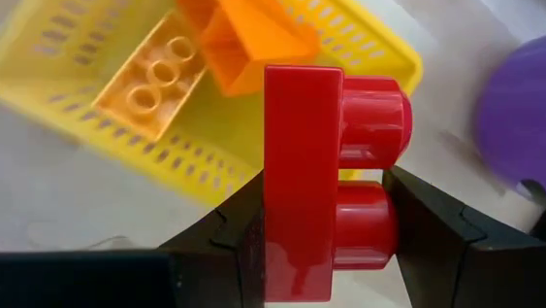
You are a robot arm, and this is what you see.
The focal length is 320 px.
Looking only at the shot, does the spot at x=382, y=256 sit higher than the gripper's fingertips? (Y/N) N.
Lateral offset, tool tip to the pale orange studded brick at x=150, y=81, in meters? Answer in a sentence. Compared with the fingertips, the pale orange studded brick at x=150, y=81 sits off to the side by 0.083 m to the left.
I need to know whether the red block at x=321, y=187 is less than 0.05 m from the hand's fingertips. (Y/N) Y
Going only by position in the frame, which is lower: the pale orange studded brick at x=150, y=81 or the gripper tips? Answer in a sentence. The gripper tips are lower in the frame.
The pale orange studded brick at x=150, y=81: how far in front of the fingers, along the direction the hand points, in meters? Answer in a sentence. The fingertips would draw level with the pale orange studded brick at x=150, y=81 after a forward move of 0.051 m.
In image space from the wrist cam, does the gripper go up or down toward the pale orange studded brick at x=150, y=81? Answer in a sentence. In the wrist camera image, pointing straight at the pale orange studded brick at x=150, y=81 requires the gripper to move up.
